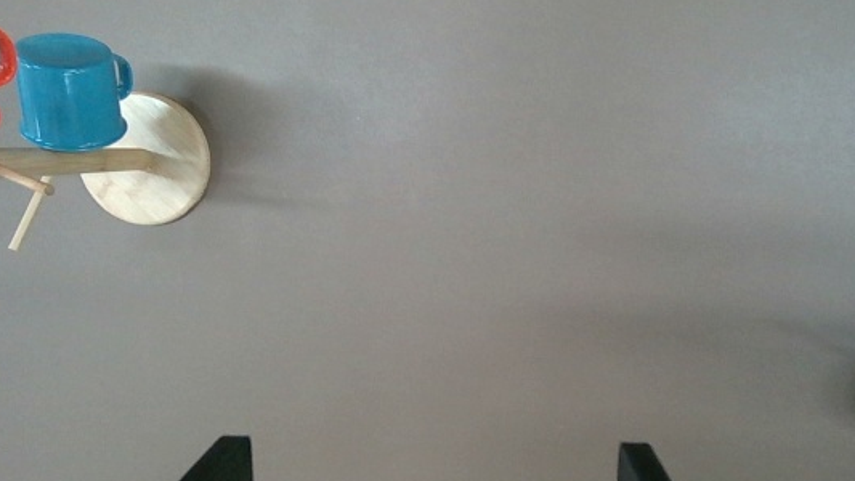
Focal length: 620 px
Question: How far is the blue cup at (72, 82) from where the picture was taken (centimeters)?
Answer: 46 cm

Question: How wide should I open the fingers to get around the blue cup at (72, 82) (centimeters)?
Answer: 8 cm

